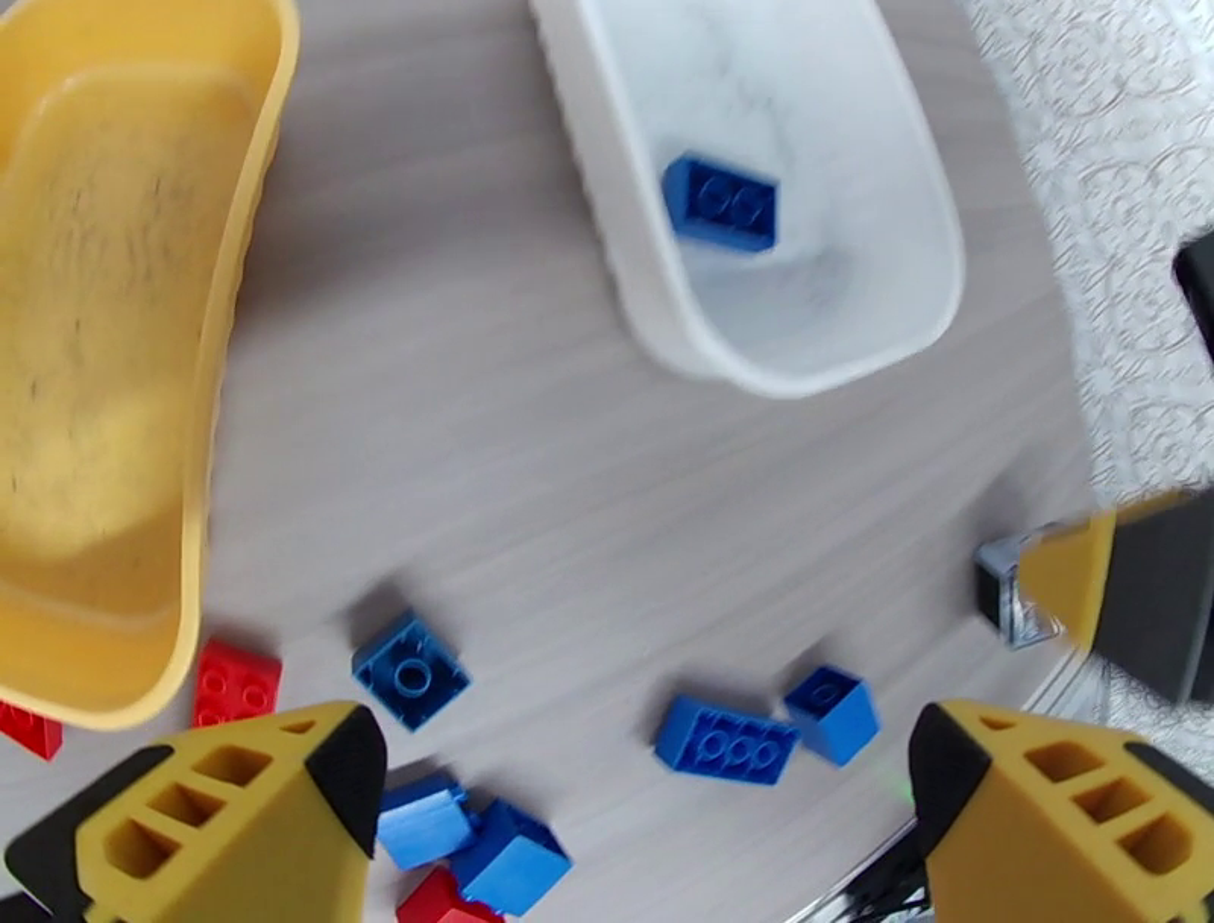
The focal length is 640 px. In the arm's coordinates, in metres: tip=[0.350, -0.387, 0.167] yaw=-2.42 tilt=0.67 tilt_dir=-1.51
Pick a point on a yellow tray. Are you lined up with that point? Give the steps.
Yellow tray: pixel (229, 304)
Where the gripper would land if lowered straight down: (450, 588)
Gap right in the picture ≈ -0.077 m
Gap up in the picture ≈ 0.089 m
Picture right, in the arm's axes = (cos(yaw), sin(yaw)) = (cos(-2.42), sin(-2.42)) = (-0.751, -0.661)
Picture up, in the arm's axes = (-sin(yaw), cos(yaw)) = (0.661, -0.751)
Move = gap right × picture right + gap up × picture up = -0.077 × (-0.751, -0.661) + 0.089 × (0.661, -0.751) = (0.117, -0.016) m
Goal = tip + move = (0.350, -0.387) + (0.117, -0.016) = (0.467, -0.403) m
Length of the move = √(0.117² + (-0.016)²) = 0.118 m
Lined up (within 0.02 m)? 0.118 ≥ 0.02, so no
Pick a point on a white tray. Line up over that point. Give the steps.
White tray: pixel (638, 304)
Where the gripper would land if lowered straight down: (450, 588)
Gap right in the picture ≈ 0.064 m
Gap up in the picture ≈ 0.106 m
Picture right, in the arm's axes = (cos(yaw), sin(yaw)) = (cos(-2.42), sin(-2.42)) = (-0.751, -0.661)
Picture up, in the arm's axes = (-sin(yaw), cos(yaw)) = (0.661, -0.751)
Move = gap right × picture right + gap up × picture up = 0.064 × (-0.751, -0.661) + 0.106 × (0.661, -0.751) = (0.022, -0.122) m
Goal = tip + move = (0.350, -0.387) + (0.022, -0.122) = (0.372, -0.509) m
Length of the move = √(0.022² + (-0.122)²) = 0.124 m
Lined up before moving (within 0.02 m)? 0.124 ≥ 0.02, so no
